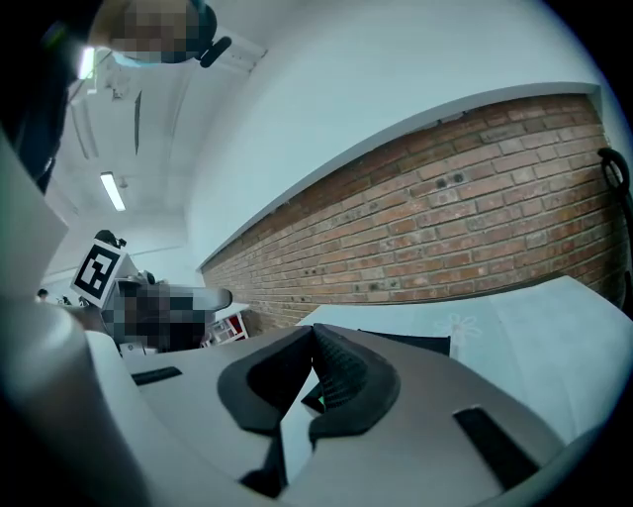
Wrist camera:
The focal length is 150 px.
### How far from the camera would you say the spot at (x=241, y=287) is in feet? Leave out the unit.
5.2

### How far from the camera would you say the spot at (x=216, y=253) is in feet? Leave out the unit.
6.2

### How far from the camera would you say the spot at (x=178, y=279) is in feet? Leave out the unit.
9.1

